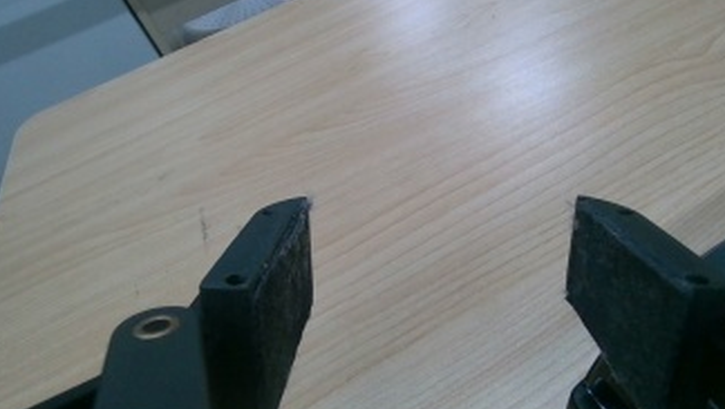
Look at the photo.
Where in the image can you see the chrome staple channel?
I don't see the chrome staple channel anywhere in the frame.
